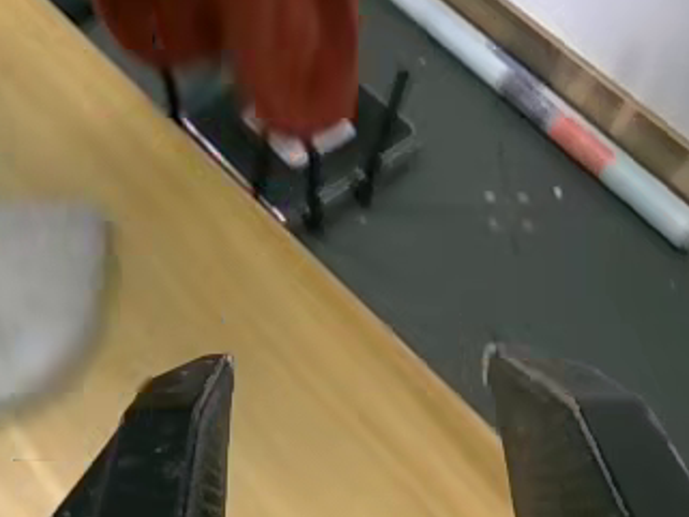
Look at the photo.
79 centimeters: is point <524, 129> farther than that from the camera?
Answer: Yes
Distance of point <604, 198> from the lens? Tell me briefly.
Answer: About 105.7 centimeters.
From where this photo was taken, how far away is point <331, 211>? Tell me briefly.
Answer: It's about 101.9 centimeters away.
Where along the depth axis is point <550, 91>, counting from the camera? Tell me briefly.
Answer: 110.7 centimeters.
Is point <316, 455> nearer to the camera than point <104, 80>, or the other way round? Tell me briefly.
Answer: Closer: point <316, 455>
